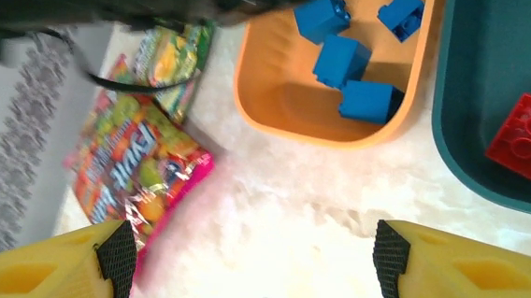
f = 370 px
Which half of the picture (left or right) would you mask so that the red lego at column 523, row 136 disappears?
right
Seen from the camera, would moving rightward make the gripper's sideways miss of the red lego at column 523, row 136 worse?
no
